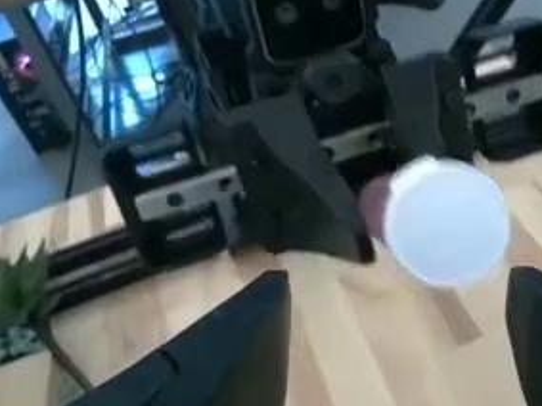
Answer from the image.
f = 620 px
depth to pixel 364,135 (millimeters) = 241
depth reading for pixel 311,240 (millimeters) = 210
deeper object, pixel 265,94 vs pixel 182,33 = pixel 182,33
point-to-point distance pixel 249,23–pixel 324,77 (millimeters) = 35
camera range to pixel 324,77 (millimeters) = 239
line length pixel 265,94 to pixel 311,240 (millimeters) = 72
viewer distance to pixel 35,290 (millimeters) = 559
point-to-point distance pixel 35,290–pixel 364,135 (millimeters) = 409
